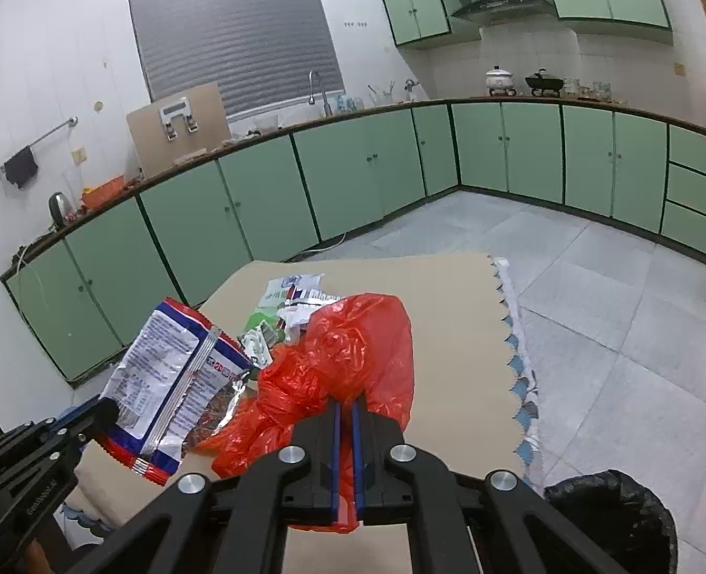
red plastic bag pixel: (x=345, y=359)
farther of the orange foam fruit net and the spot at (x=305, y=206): no orange foam fruit net visible
the spot at (x=321, y=231)–the spot at (x=167, y=88) distance: 144 centimeters
depth at the spot at (x=437, y=41): 219 centimeters
